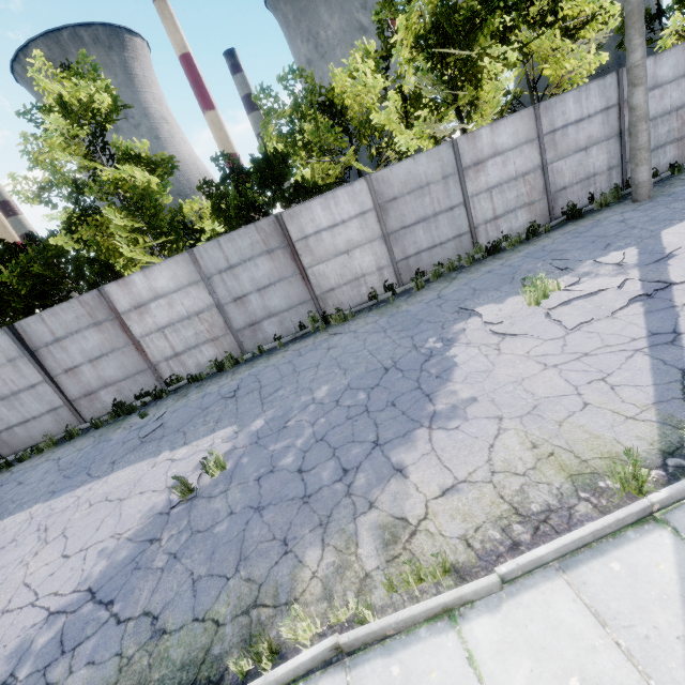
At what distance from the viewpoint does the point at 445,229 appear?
11398 millimetres

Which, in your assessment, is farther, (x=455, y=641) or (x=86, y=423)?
(x=86, y=423)

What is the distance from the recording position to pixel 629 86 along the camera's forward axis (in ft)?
31.2

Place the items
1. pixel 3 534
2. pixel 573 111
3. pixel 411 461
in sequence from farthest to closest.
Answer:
1. pixel 573 111
2. pixel 3 534
3. pixel 411 461

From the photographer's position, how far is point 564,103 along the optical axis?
1079cm

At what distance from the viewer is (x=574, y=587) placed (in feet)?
9.25

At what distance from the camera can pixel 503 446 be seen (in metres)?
4.32

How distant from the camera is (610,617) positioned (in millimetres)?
2578

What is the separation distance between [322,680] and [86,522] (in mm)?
5706

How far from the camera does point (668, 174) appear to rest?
11.8 meters

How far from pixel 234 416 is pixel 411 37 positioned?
1327cm

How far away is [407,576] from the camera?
321cm

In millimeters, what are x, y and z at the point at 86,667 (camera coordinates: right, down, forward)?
(-2839, 3597, 3793)

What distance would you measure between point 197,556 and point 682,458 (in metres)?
5.73

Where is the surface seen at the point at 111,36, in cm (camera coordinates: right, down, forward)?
(-4057, -5375, 6025)

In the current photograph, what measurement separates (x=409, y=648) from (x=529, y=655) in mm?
917

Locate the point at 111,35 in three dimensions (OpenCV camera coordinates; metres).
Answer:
(-40.55, -53.91, 60.22)

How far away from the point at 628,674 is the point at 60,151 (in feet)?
51.6

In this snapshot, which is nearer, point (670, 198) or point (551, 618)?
point (551, 618)

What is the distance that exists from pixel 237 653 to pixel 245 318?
9.05 meters

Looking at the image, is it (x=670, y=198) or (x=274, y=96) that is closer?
(x=670, y=198)

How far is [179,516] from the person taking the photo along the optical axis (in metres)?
5.48

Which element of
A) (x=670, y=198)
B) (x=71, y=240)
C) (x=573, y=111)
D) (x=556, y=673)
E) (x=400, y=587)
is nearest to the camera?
(x=556, y=673)
